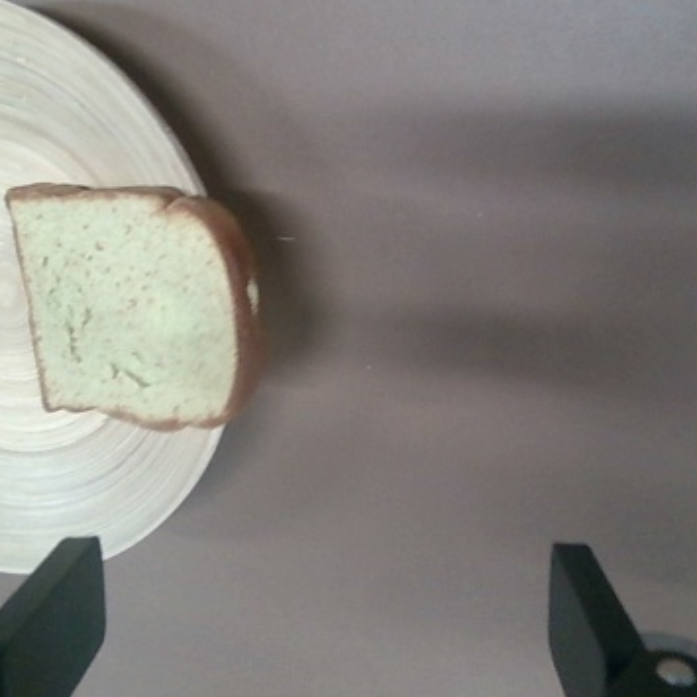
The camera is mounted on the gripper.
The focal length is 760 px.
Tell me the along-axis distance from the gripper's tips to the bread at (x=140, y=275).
Estimated 19.9 cm.
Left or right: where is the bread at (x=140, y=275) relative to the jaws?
Left, that's it.
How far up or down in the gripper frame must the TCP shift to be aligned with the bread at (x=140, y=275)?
The bread at (x=140, y=275) is 4.1 cm up.
